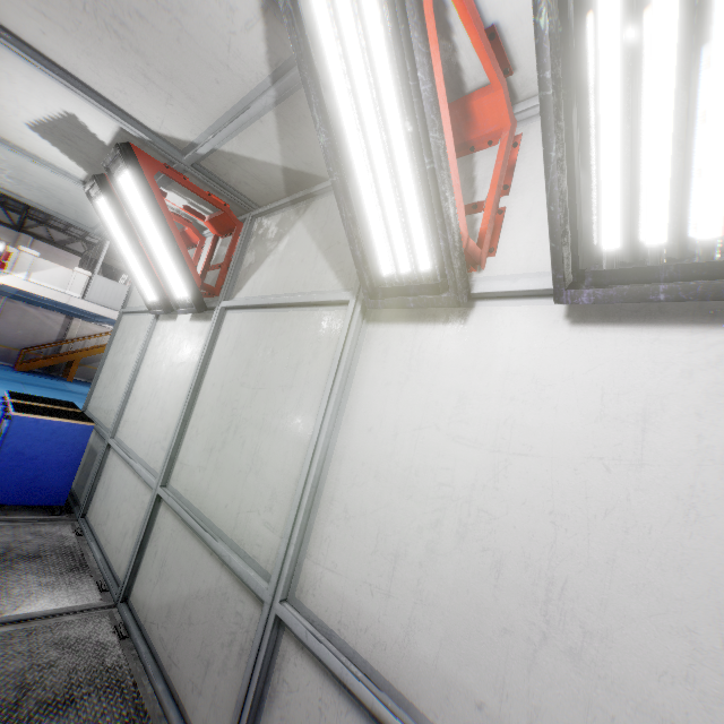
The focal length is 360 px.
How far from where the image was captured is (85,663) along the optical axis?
2586mm

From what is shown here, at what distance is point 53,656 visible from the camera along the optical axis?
2572 mm

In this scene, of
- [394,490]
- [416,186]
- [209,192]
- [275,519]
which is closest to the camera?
[416,186]

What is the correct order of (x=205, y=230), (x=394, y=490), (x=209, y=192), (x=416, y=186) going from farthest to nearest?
(x=205, y=230) > (x=209, y=192) > (x=394, y=490) > (x=416, y=186)

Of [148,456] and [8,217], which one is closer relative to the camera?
[148,456]

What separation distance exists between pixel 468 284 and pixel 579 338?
0.53 meters

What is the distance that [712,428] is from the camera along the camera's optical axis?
44.2 inches

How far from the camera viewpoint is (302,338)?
2676mm

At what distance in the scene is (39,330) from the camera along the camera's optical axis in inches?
917

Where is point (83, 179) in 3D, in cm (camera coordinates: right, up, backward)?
(-332, 218, -431)

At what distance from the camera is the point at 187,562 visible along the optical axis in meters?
2.81

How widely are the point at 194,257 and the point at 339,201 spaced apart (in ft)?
11.5

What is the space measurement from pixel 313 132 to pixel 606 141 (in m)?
2.10

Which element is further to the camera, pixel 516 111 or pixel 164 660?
pixel 164 660

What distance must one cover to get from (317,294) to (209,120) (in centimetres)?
160

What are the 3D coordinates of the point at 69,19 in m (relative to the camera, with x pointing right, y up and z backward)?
(-1.80, 2.10, -2.22)

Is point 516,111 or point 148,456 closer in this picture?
point 516,111

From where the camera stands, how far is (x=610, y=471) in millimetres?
1257

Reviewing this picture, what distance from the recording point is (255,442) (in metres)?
2.69

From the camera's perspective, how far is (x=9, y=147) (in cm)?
391

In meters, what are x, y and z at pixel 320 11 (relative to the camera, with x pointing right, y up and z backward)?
(-0.17, 1.44, -1.48)

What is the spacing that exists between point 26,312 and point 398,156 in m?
30.1

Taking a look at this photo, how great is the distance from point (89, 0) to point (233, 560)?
345 cm
